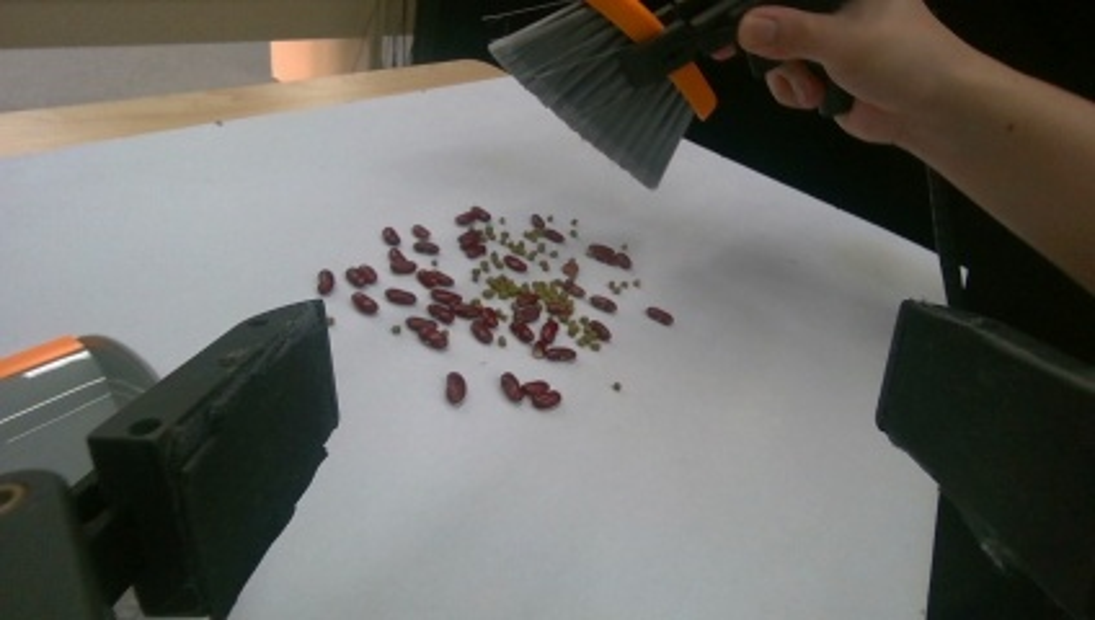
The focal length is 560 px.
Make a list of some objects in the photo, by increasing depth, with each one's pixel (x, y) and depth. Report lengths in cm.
- dark red kidney bean: [455, 388], 25.5 cm
- dark red kidney bean: [548, 399], 26.2 cm
- dark red kidney bean: [510, 383], 26.4 cm
- dark red kidney bean: [551, 352], 28.9 cm
- dark red kidney bean: [326, 280], 29.0 cm

